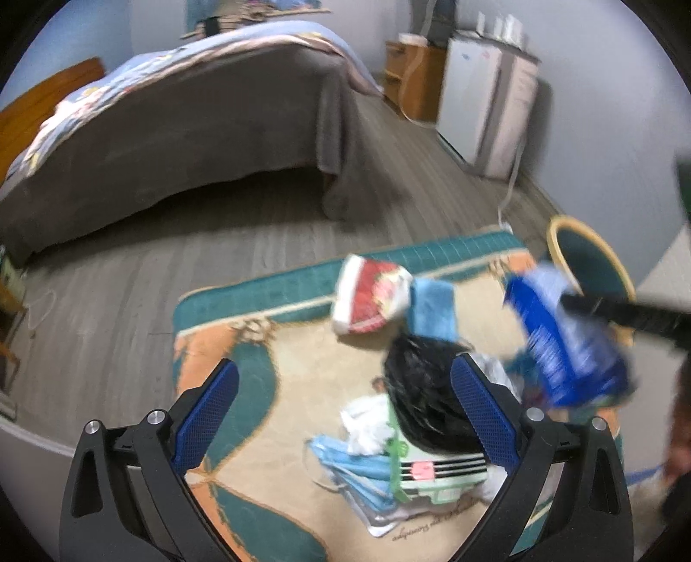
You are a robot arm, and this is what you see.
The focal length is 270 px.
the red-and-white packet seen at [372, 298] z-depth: 27.4 cm
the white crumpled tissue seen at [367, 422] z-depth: 22.3 cm
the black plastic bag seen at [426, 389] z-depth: 17.2 cm
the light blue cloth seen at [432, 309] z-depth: 26.7 cm
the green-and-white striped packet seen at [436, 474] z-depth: 14.4 cm
